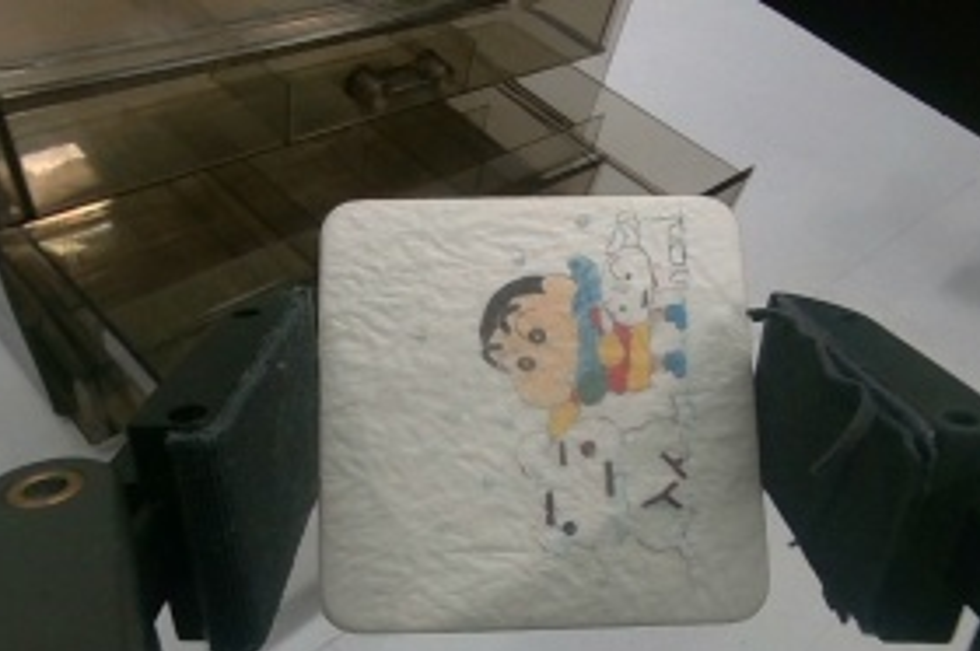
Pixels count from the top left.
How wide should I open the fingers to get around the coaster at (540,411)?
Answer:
Close to 6.1 cm.
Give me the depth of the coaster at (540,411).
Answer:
Roughly 10.7 cm.
